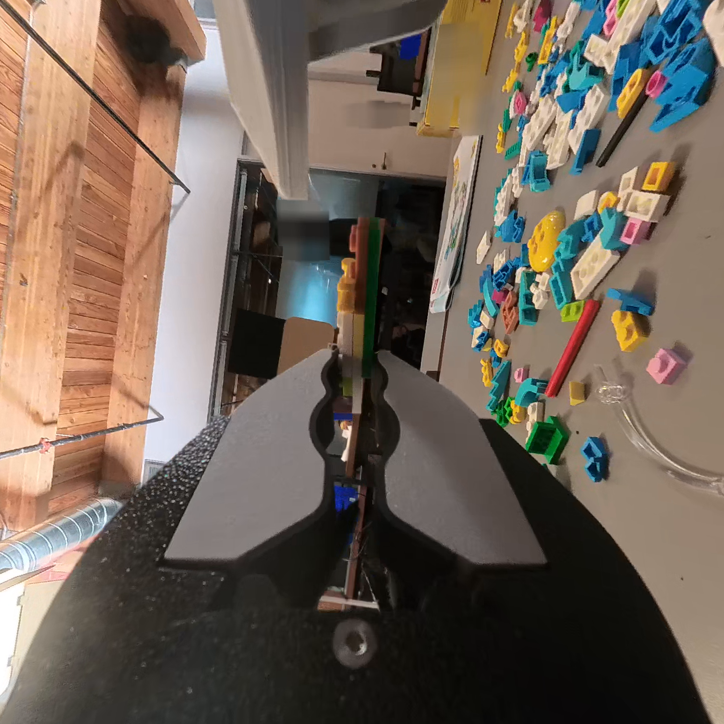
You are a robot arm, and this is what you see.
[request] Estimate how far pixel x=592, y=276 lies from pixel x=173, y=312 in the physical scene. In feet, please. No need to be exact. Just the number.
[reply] 14
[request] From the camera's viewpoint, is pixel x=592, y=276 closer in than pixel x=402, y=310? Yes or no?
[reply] Yes
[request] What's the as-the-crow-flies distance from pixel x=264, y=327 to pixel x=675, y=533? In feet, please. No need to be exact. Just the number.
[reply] 6
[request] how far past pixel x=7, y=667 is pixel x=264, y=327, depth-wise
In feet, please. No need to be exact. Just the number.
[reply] 4
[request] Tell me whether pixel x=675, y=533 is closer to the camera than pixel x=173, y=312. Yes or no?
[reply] Yes
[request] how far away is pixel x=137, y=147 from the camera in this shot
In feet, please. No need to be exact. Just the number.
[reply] 13
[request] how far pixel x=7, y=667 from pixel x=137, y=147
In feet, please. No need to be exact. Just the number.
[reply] 15
